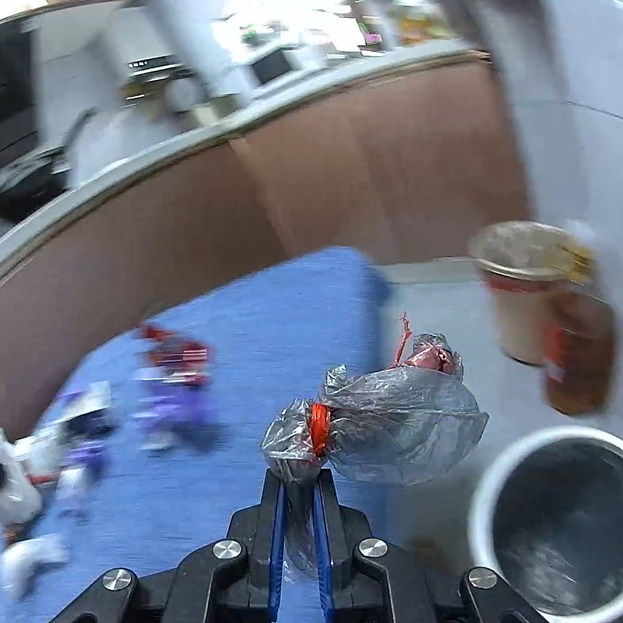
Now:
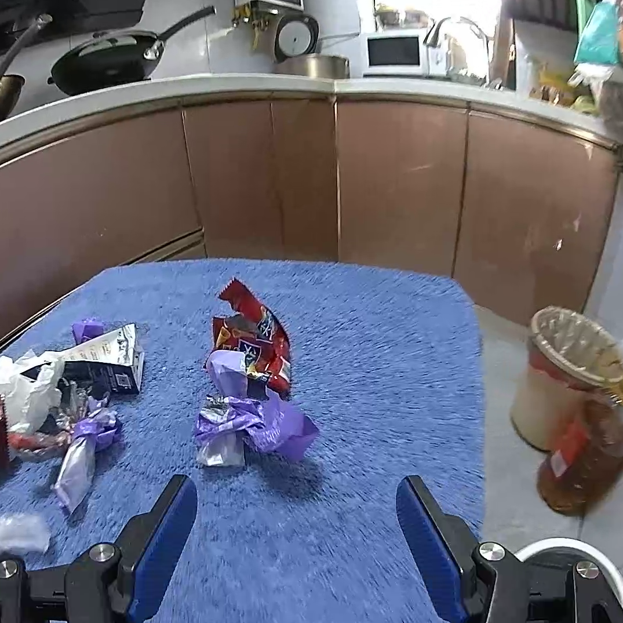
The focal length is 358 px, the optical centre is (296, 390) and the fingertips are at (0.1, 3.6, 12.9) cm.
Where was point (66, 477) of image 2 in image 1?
[71, 492]
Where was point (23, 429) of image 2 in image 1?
[45, 477]
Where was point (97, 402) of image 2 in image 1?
[89, 440]
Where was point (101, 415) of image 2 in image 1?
[89, 444]
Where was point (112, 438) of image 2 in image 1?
[101, 457]
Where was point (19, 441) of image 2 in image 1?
[39, 478]
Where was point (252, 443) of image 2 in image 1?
[179, 424]
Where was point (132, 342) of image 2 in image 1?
[105, 394]
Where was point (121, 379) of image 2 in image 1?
[103, 419]
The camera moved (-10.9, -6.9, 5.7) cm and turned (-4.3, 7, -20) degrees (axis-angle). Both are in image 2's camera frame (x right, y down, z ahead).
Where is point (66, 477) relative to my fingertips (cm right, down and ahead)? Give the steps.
In image 1: (71, 492)
Lens distortion: too large to triangulate
Depth by eye: about 20.2 cm
Right of the camera: about -15.8 cm
Down from the camera: about 6.0 cm
Offset = (right, down, depth) - fingertips = (-15.8, 6.0, 20.2) - (0.1, 3.6, 12.9) = (-15.9, 2.4, 7.3) cm
Is that point where the fingertips would close? no
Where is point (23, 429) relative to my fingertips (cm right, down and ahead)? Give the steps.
In image 1: (45, 477)
Lens distortion: too large to triangulate
Depth by eye: about 24.3 cm
Right of the camera: about -23.8 cm
Down from the camera: about 3.4 cm
Offset = (right, down, depth) - fingertips = (-23.8, 3.4, 24.3) - (0.1, 3.6, 12.9) = (-23.9, -0.2, 11.4) cm
Is that point where the fingertips would close? no
